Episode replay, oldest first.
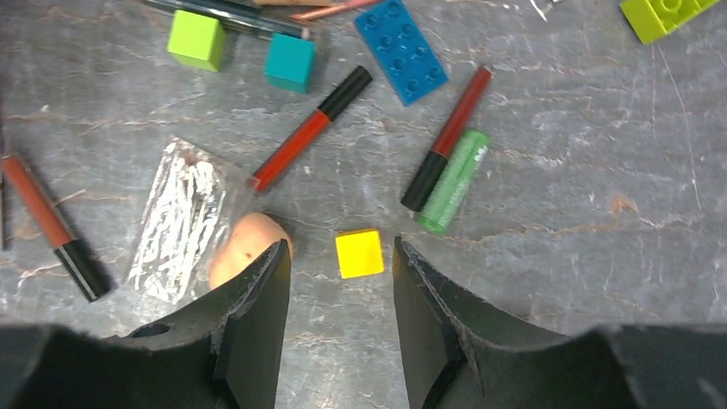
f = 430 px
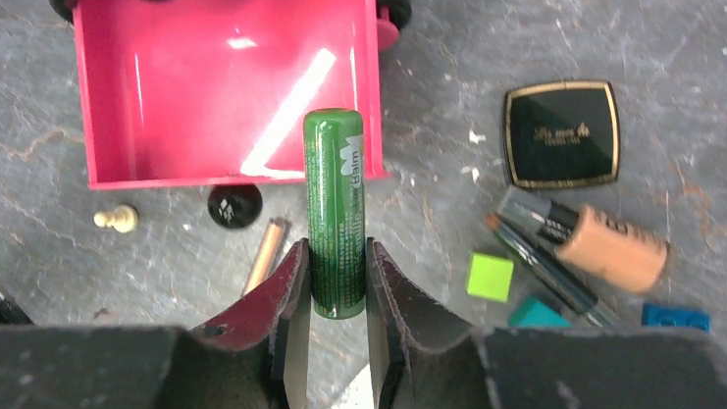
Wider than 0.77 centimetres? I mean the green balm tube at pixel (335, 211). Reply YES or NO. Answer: YES
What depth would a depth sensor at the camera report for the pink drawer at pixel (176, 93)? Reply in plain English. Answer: I'd say 26.1 centimetres.
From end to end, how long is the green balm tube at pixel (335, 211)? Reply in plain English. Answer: I make the green balm tube at pixel (335, 211) about 6.6 centimetres.
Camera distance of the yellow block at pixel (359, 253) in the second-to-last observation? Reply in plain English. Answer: The yellow block at pixel (359, 253) in the second-to-last observation sits about 24.9 centimetres away.
